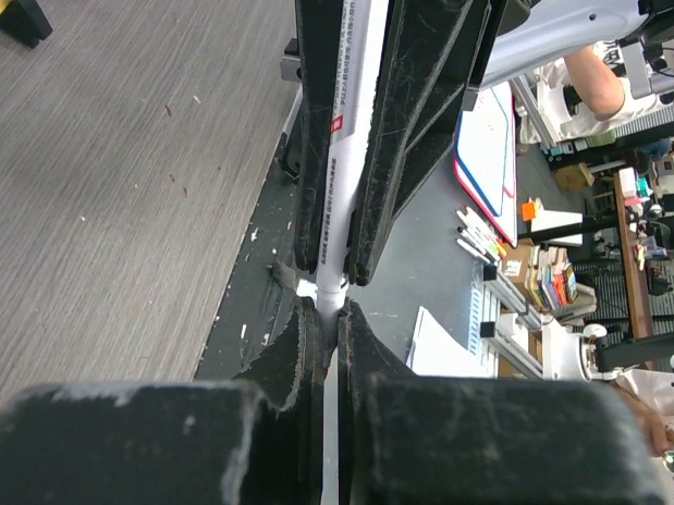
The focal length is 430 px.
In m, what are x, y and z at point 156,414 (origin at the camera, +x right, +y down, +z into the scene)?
(-0.014, 0.012, 0.032)

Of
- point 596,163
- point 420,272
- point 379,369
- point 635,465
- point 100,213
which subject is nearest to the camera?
point 635,465

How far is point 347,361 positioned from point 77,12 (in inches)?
14.84

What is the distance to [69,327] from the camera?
0.287m

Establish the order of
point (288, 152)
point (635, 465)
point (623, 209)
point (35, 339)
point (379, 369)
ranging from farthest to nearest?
1. point (623, 209)
2. point (288, 152)
3. point (35, 339)
4. point (379, 369)
5. point (635, 465)

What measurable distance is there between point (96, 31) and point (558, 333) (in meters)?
0.996

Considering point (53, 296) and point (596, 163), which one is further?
point (596, 163)

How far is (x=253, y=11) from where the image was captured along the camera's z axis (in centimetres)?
47.6

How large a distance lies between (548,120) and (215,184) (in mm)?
1281

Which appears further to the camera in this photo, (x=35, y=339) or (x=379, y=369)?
(x=35, y=339)

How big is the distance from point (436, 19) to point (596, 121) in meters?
1.455

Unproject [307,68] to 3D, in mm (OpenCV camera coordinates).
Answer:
(-8, -49, 113)

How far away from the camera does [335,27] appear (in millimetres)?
109

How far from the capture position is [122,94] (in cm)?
34.3

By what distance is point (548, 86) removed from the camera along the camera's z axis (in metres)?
1.364

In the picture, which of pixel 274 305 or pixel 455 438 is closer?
pixel 455 438

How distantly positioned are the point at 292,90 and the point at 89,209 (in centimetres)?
28.1

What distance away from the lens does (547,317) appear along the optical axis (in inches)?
39.94

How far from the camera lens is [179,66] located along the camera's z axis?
38.9cm

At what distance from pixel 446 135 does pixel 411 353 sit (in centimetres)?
46.6

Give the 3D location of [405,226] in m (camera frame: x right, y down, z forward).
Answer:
(0.102, -0.038, 0.637)

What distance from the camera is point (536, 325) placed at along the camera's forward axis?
944mm

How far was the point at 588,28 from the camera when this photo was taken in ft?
1.283
